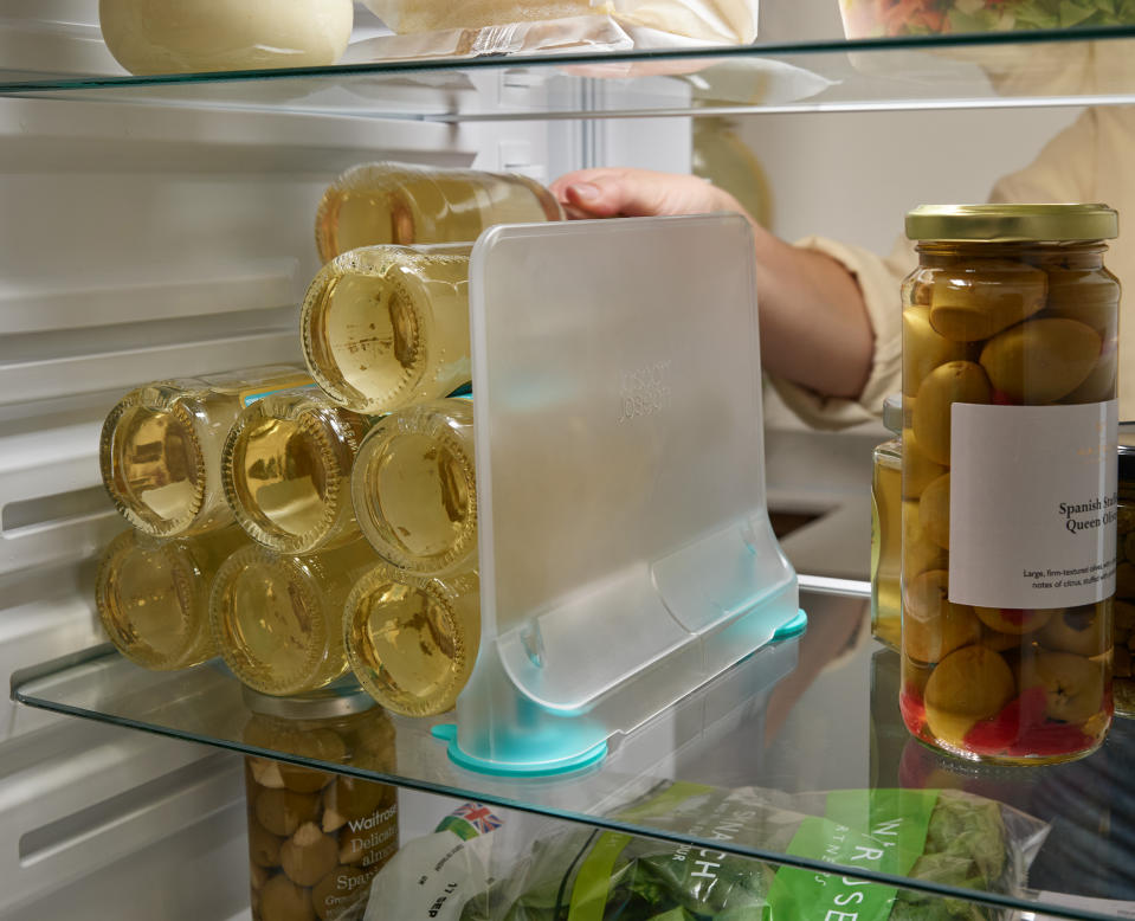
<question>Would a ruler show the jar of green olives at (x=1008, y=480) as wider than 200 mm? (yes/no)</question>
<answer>no</answer>
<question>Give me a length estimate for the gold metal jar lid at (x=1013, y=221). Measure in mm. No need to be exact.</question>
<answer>around 68 mm</answer>
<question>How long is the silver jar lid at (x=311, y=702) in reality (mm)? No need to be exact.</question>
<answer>close to 51 mm</answer>
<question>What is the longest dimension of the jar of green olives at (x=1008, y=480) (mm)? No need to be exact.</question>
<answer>Probably 185 mm.</answer>
